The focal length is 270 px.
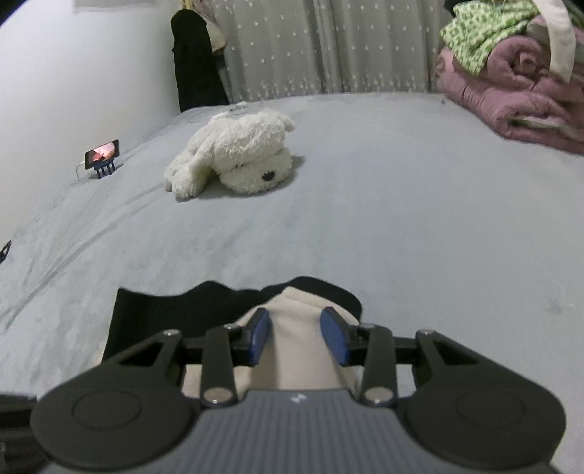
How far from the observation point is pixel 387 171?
39.5 centimetres

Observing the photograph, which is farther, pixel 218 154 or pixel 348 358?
pixel 218 154

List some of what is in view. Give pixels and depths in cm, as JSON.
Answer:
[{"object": "starred curtain", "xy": [329, 47], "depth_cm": 162.8}]

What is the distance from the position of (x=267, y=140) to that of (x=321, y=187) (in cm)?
10.4

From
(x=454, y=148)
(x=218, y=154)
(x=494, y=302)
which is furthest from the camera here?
(x=454, y=148)

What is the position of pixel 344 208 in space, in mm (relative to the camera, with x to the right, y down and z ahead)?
(57, -54, 330)

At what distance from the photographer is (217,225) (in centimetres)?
34.3

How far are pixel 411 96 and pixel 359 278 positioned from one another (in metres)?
1.047

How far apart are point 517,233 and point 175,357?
34.6 cm

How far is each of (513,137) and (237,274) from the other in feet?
2.327

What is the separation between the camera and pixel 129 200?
0.479 meters

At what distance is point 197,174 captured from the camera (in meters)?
0.412

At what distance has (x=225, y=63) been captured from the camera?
192.7cm

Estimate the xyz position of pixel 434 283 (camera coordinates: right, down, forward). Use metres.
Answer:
(0.121, 0.028, 0.218)

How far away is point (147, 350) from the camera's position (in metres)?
0.074

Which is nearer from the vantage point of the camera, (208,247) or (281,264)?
(281,264)

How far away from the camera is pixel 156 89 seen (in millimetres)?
1659

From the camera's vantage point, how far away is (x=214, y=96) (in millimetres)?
2016
